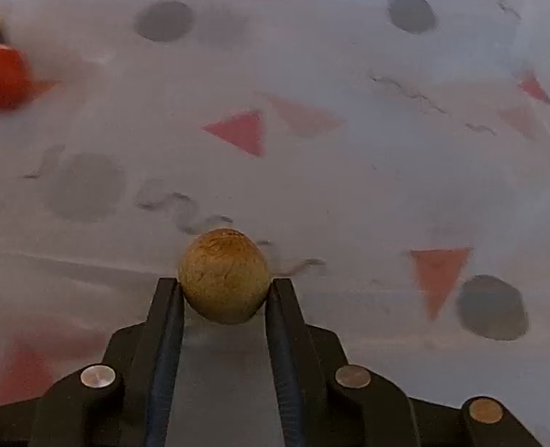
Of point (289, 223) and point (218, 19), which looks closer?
point (289, 223)

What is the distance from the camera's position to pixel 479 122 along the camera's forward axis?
0.659ft

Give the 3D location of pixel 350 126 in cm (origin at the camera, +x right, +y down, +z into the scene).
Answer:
(3.3, -4.1, 18.7)

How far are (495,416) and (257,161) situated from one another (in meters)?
0.125

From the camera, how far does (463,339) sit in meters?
0.138

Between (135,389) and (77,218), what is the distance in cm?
8.6

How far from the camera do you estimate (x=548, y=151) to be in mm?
197

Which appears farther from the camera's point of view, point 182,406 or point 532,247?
point 532,247

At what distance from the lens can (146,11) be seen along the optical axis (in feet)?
0.702

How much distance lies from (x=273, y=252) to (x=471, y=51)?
17.5 centimetres

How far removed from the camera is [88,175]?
156 millimetres

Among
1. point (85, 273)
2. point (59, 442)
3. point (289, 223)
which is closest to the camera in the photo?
point (59, 442)

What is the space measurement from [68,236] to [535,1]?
0.294 m

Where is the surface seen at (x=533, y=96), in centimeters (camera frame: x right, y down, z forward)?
(15.4, -6.8, 22.3)

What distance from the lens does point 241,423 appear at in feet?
0.380

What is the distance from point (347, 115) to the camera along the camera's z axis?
0.190 meters

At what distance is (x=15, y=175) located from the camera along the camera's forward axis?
0.150 meters
